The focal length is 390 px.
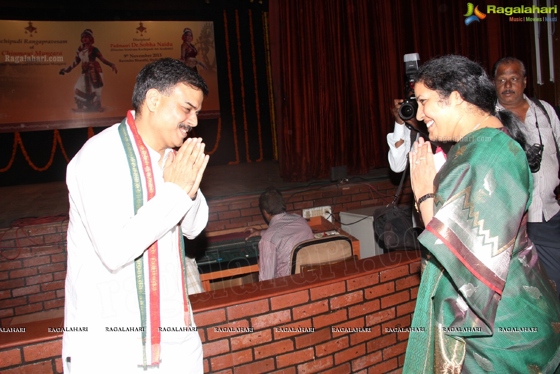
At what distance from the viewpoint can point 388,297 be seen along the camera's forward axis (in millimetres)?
2088

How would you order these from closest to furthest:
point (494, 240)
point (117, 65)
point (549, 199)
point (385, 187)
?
point (494, 240), point (549, 199), point (385, 187), point (117, 65)

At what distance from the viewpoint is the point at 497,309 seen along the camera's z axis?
3.90ft

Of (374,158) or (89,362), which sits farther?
(374,158)

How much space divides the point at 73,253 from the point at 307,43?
4203 mm

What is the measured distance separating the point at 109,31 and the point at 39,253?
12.5 feet

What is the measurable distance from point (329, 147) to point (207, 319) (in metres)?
3.57

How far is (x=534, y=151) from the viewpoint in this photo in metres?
1.46

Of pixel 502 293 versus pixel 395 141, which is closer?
pixel 502 293

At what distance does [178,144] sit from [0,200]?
4655 mm

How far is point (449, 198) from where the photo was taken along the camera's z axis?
116 centimetres

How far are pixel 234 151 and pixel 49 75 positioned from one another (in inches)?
120

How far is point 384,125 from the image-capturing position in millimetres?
5121

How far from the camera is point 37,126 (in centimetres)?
586

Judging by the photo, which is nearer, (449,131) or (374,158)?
(449,131)

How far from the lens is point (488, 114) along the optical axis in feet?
4.26

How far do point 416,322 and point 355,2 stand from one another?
4591mm

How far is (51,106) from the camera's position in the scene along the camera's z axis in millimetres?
5820

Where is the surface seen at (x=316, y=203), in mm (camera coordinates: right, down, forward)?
(415, 192, 4395)

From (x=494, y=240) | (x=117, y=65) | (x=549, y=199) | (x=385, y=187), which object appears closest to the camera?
(x=494, y=240)

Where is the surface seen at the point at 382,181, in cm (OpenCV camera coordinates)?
(123, -7, 462)

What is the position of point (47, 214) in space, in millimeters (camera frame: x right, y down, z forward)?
(-2302, 273, 3814)

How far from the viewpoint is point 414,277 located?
2.16 metres
